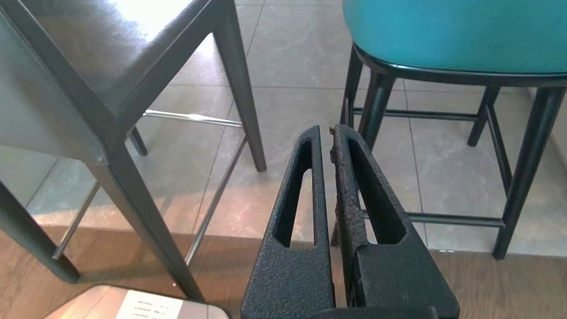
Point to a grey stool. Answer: (18, 68)
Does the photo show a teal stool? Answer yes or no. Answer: Yes.
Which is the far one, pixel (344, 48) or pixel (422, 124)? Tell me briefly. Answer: Farther: pixel (344, 48)
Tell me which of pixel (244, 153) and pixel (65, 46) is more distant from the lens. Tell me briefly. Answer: My answer is pixel (244, 153).
